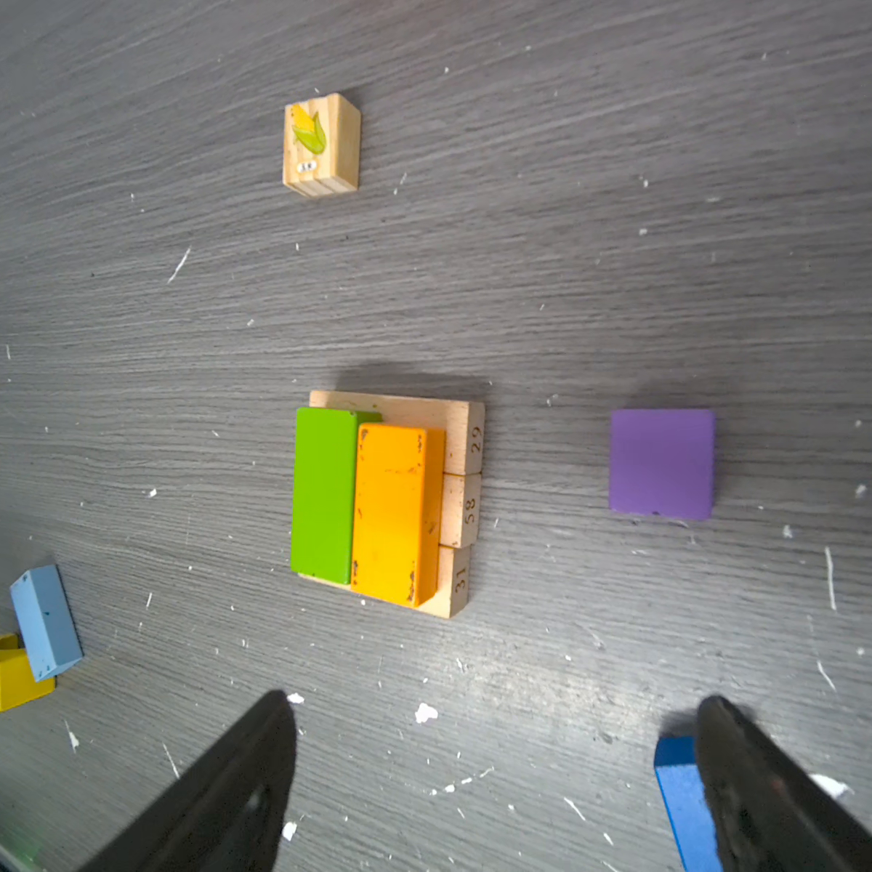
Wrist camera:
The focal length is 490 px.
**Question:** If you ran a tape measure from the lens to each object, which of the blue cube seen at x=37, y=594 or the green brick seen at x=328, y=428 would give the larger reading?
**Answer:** the blue cube

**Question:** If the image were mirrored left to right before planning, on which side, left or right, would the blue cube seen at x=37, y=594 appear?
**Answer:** right

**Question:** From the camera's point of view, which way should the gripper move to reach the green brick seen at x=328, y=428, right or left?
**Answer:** left

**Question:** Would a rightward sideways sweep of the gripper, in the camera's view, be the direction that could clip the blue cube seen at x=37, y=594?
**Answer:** no

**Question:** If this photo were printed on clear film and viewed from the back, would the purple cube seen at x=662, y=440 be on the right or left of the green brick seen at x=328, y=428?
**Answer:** left

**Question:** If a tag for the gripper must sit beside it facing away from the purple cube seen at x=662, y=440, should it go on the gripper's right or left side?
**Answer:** left

